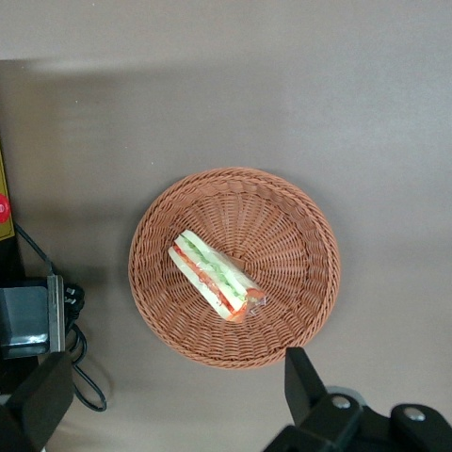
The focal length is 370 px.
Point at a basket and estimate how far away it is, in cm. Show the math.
Position in the image: (248, 212)
Edge pixels: (129, 267), (339, 267)
Apparent span = 339 − 129 = 210 px
Actual span ≈ 29.1 cm
Depth = focal length × actual span / apparent span = 370 × 29.1 / 210 = 51.3 cm
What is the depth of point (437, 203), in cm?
52.5
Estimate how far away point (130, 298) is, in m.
0.58
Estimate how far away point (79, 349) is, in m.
0.61
